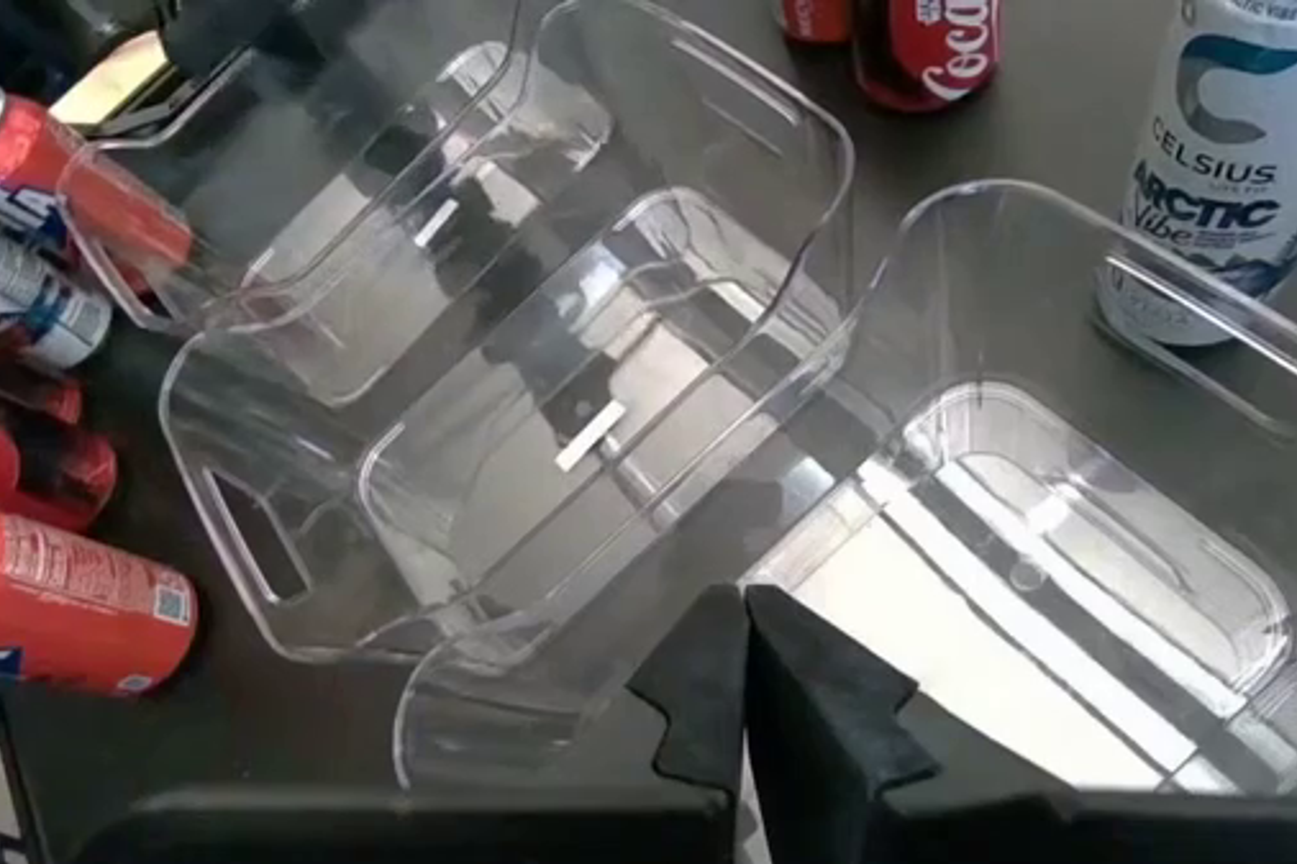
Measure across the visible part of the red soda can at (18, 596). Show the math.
Real size ≈ 6.3 cm
Endpoints: (5, 674), (32, 522)
Apparent size = √((32 - 5)² + (674 - 522)²) = 154 px
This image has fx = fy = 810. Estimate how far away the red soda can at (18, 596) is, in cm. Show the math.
Depth = focal length × real size / apparent size = 810 × 6.3 / 154 = 33.1 cm
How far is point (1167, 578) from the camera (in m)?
0.28
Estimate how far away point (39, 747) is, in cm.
41.2
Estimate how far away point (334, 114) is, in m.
0.54
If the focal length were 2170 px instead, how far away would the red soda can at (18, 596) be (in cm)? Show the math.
Depth = focal length × real size / apparent size = 2170 × 6.3 / 154 = 88.8 cm
